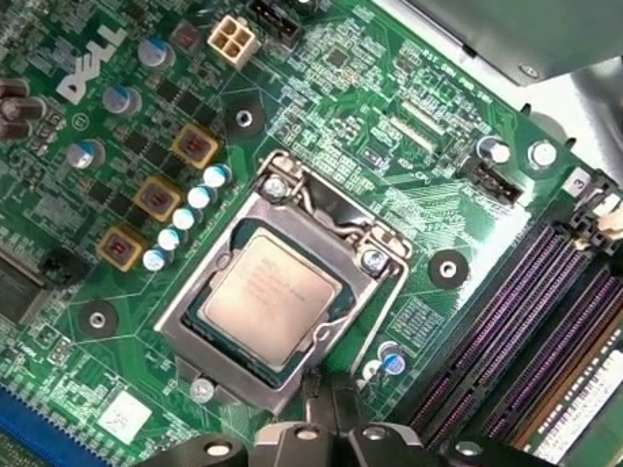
**How far is the green motherboard @ [356, 101] to the white label @ [126, 416]?**
About 11.9 centimeters apart.

**Teleop here, how wide is the white label @ [126, 416] so I can set the jaws?**
Approximately 1.2 centimeters.

